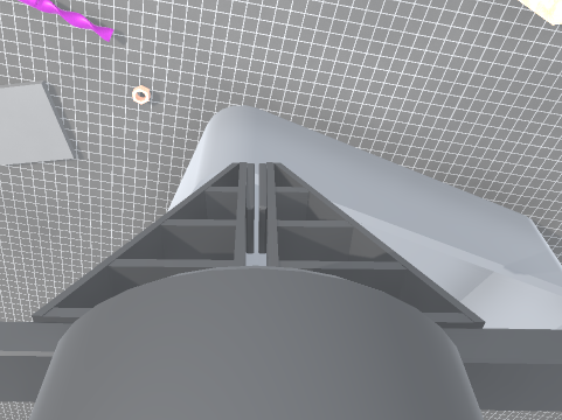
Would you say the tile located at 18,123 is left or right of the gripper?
Left
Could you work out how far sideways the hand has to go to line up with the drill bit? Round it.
0.12 m left
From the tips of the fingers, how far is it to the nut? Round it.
0.19 m
